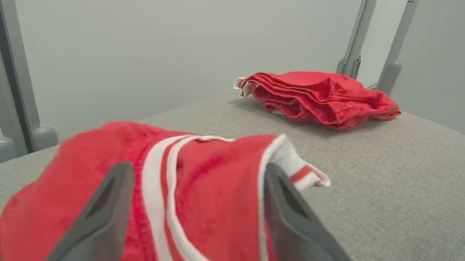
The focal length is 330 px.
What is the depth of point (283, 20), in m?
0.860
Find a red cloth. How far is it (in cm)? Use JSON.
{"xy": [325, 98], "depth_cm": 36.1}
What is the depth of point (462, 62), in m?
0.940
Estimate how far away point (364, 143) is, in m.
0.367
